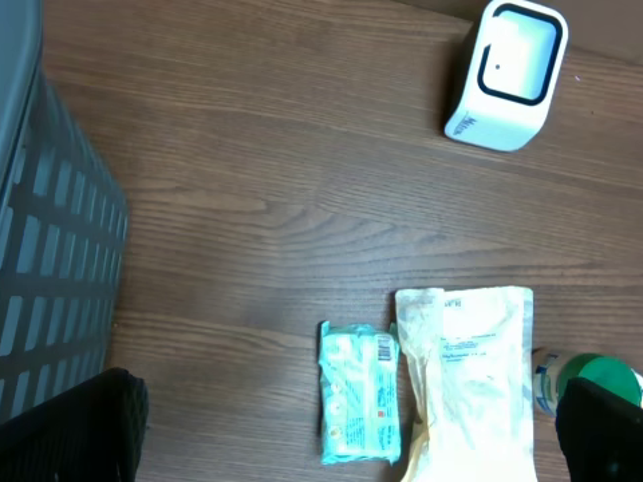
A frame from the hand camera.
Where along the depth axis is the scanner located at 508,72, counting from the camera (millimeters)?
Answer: The depth is 403 millimeters.
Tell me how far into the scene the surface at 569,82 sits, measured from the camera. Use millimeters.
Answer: 495 millimeters, roughly.
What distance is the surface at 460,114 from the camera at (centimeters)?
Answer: Roughly 41.9 centimeters from the viewpoint.
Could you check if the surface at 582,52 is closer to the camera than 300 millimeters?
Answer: No
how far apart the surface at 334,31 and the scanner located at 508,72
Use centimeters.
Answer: About 18.9 centimeters, straight-line.
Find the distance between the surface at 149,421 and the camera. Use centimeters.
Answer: Roughly 39.4 centimeters.
